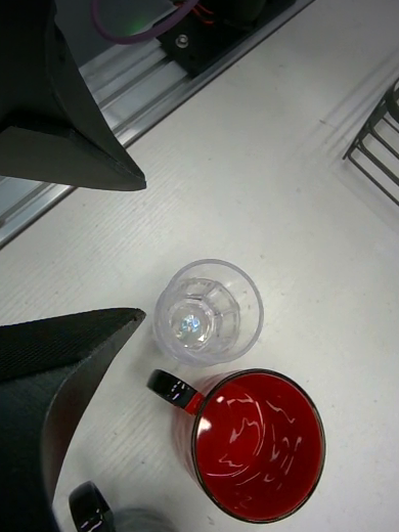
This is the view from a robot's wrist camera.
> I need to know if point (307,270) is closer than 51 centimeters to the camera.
yes
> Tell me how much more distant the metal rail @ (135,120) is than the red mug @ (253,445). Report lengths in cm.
5.8
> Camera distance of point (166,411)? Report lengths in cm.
32.1
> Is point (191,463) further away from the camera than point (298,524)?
no
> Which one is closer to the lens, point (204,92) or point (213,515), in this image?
point (213,515)
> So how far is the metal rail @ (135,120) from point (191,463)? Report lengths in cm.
29.8
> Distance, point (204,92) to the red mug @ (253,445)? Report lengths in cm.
33.7
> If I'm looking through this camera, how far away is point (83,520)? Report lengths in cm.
22.4
